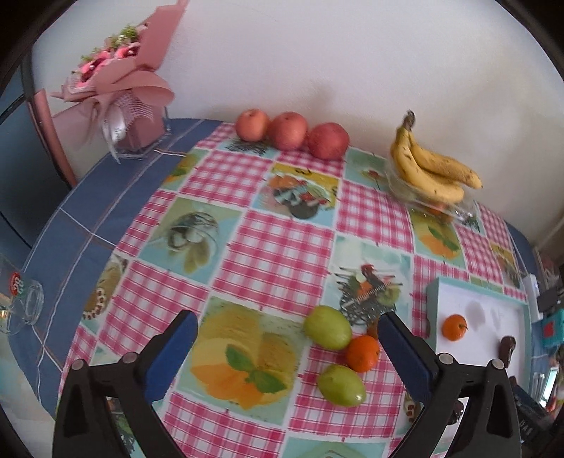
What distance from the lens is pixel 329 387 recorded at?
164mm

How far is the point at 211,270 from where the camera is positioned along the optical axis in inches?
9.75

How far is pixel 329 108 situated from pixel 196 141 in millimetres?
291

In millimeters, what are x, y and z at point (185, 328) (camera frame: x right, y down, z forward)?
(-47, 38, 89)

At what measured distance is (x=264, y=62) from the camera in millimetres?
324

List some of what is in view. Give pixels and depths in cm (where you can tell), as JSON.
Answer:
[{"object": "glass", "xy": [25, 303]}, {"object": "pink bouquet", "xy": [116, 81]}, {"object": "mandarin", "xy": [362, 353], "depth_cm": 17.8}]

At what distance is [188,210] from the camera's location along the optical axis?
29.2 cm

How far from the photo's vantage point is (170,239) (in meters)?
0.265

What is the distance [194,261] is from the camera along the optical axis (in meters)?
0.251

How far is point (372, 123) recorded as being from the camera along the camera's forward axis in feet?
1.224

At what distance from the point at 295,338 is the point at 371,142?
1.366 feet

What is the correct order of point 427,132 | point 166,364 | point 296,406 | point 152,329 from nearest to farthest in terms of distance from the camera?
1. point 166,364
2. point 296,406
3. point 152,329
4. point 427,132

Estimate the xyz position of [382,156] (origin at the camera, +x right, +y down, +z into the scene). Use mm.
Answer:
(218, -206, 419)

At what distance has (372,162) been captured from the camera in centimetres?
40.2

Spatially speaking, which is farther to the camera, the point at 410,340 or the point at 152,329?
the point at 152,329

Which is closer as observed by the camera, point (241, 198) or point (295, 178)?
point (241, 198)

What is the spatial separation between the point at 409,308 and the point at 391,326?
190 millimetres

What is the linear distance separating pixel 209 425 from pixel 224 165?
375mm
